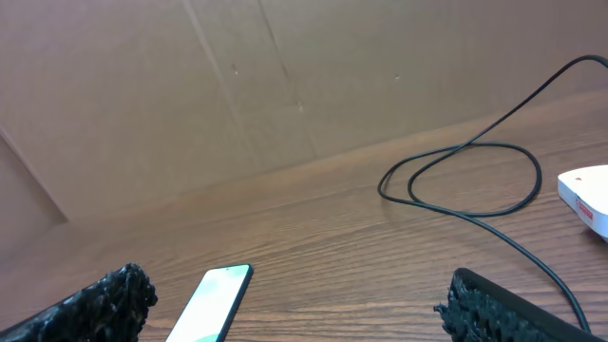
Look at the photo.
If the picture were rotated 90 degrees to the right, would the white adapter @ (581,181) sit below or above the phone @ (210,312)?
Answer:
below
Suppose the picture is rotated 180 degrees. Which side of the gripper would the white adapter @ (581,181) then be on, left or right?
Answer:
left
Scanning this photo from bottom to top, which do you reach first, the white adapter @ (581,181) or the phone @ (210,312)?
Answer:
the phone
